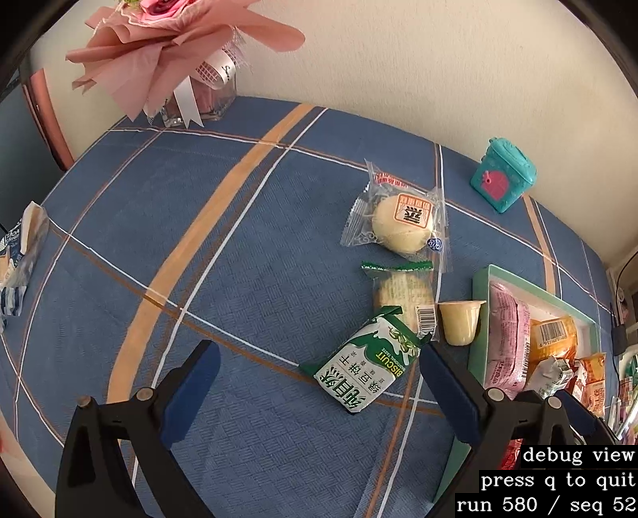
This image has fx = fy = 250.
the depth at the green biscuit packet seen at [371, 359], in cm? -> 14.5
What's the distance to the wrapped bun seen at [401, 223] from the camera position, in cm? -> 19.4
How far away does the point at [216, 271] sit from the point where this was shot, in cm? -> 19.2
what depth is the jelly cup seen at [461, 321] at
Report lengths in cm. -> 17.3
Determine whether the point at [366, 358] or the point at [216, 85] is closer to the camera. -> point at [366, 358]
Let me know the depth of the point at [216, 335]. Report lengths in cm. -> 16.9
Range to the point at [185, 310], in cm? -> 17.2
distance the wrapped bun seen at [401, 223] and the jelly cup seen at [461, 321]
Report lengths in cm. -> 9.6
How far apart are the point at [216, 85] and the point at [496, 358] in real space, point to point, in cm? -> 41.0
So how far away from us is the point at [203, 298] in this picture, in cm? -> 18.0
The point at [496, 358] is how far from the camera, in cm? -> 15.8
